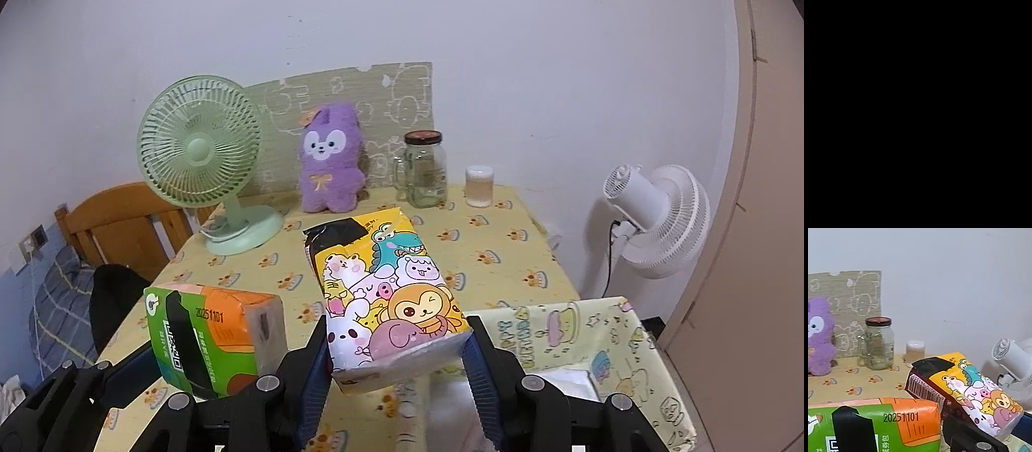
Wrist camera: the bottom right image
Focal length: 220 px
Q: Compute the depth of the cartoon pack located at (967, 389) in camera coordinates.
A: 13.4 centimetres
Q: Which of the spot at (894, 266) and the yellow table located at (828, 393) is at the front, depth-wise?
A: The yellow table located at (828, 393)
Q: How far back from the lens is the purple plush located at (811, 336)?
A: 52.6 centimetres
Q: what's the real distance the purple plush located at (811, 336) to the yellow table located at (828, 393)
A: 16.8 centimetres
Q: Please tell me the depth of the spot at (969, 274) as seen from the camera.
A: 77.2 centimetres
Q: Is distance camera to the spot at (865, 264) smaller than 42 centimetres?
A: No
